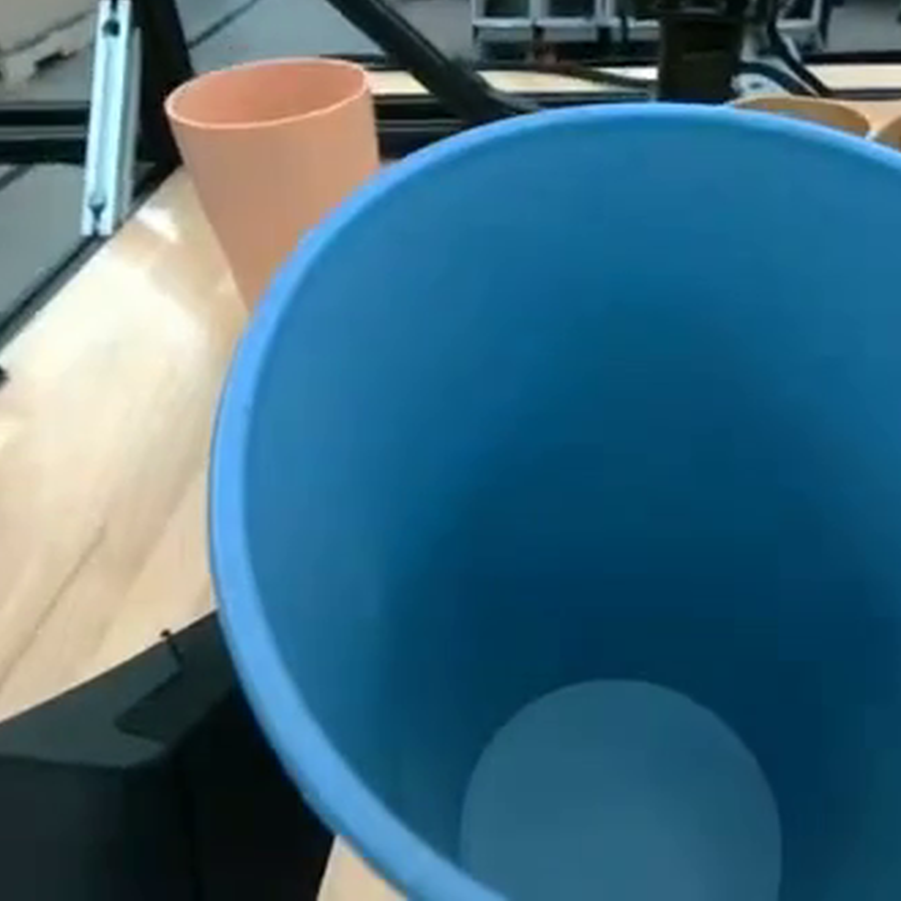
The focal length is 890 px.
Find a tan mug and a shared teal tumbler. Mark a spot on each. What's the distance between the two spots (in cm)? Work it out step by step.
Tan mug: pixel (277, 94), depth ≈ 35.7 cm
Shared teal tumbler: pixel (727, 569), depth ≈ 13.1 cm
Difference across the image ≈ 20.8 cm
Depth difference = 35.7 - 13.1 = 22.6 cm
Total distance = √(difference across the image² + depth difference²) = √(20.8² + 22.6²) = 30.7 cm
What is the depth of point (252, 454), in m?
0.067
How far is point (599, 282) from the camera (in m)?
0.103
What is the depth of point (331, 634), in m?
0.080
